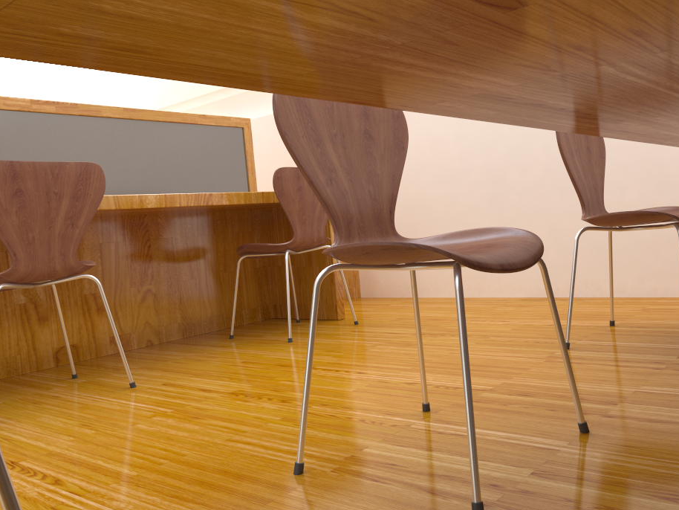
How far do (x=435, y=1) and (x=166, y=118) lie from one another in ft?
9.03

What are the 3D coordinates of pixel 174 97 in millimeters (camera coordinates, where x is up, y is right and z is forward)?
(1184, -1234, 4985)

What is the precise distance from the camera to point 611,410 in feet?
4.42

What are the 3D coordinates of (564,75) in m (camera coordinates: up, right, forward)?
(0.18, 0.23, 0.66)

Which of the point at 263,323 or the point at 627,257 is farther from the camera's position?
the point at 263,323

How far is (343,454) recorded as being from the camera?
4.07 ft

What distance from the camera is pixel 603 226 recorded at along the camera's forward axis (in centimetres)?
196

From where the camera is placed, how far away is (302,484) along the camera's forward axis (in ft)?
3.66

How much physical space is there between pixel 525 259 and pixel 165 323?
6.91ft

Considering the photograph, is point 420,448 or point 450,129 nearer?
point 420,448

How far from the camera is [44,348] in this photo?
2496mm

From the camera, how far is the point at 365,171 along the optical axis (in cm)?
131

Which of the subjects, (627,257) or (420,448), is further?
(627,257)

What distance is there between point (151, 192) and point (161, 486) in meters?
1.95

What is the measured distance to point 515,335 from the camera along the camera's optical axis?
2.28m

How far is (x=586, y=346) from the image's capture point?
78.2 inches

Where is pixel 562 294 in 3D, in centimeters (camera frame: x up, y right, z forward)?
(-19, 107, 313)

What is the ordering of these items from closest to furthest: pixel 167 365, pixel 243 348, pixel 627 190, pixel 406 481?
pixel 406 481, pixel 167 365, pixel 243 348, pixel 627 190

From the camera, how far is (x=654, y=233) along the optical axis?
2.84 metres

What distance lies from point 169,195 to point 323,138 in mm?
1309

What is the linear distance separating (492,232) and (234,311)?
1.72m

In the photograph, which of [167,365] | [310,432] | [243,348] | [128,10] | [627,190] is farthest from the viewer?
[627,190]

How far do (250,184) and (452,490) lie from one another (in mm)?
2504
